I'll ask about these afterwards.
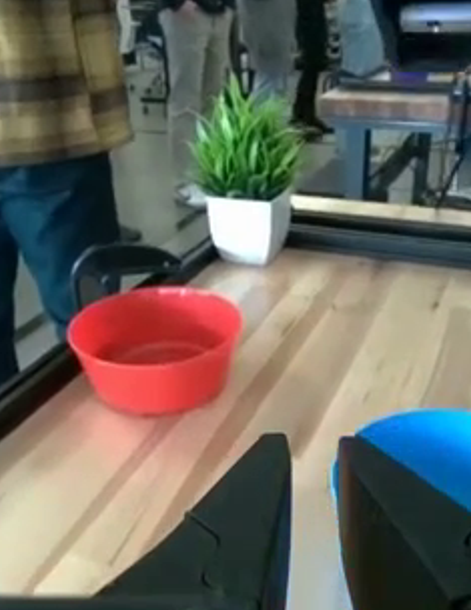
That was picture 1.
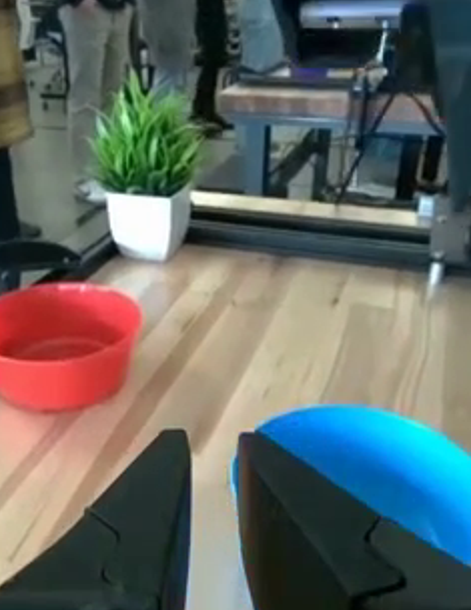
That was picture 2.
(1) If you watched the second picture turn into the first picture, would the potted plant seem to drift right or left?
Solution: right
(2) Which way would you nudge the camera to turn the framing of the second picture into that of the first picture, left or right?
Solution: left
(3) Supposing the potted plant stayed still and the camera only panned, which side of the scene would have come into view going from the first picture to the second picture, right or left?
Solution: right
